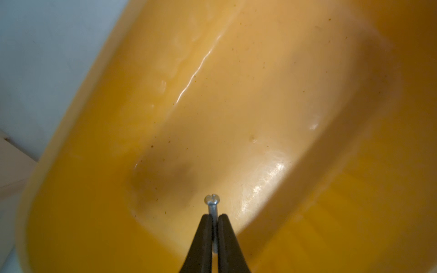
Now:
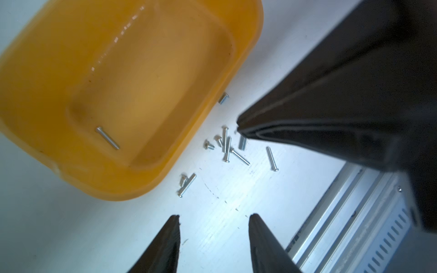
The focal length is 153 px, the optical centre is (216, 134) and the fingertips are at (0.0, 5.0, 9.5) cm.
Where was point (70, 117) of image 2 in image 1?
[128, 201]
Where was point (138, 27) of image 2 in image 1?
[224, 52]
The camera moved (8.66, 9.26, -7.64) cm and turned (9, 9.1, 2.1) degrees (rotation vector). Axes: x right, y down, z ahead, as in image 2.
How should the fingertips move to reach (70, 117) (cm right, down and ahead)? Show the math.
Same point in image 1: (128, 201)
Lens distortion: small
With the camera's turn undone = (128, 201) rotated by (-9, -9.1, -2.1) degrees = (85, 247)
Shift in y = 247 - 117 = 130 px
Pixels from centre = 247 - 134 = 113 px
Depth = (focal length * move down - pixels from centre * move ahead) / shift = (153 * 9.26 - 113 * (-7.64)) / 130 = (1416.78 - (-863.32)) / 130 = 2280.1 / 130 = 17.5 cm
Right of the camera: about -16.8 cm
Down from the camera: about -1.8 cm
From the fingertips = (right, down, depth) - fingertips = (-16.8, -1.8, 17.5) - (0.0, 5.0, 9.5) = (-16.8, -6.8, 8.0) cm
Between the fingers? no
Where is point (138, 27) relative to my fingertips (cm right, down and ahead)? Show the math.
Same point in image 1: (224, 52)
Lens distortion: small
With the camera's turn undone = (224, 52) rotated by (-9, -9.1, -2.1) degrees = (197, 81)
Shift in x = 197 - 138 = 59 px
Pixels from centre = 197 - 216 = -19 px
Depth = (focal length * move right - pixels from centre * move ahead) / shift = (153 * 8.66 - (-19) * (-7.64)) / 59 = (1324.98 - 145.16) / 59 = 1179.82 / 59 = 20.0 cm
Right of the camera: about -10.2 cm
Down from the camera: about -13.1 cm
From the fingertips = (right, down, depth) - fingertips = (-10.2, -13.1, 20.0) - (0.0, 5.0, 9.5) = (-10.2, -18.1, 10.5) cm
Between the fingers? no
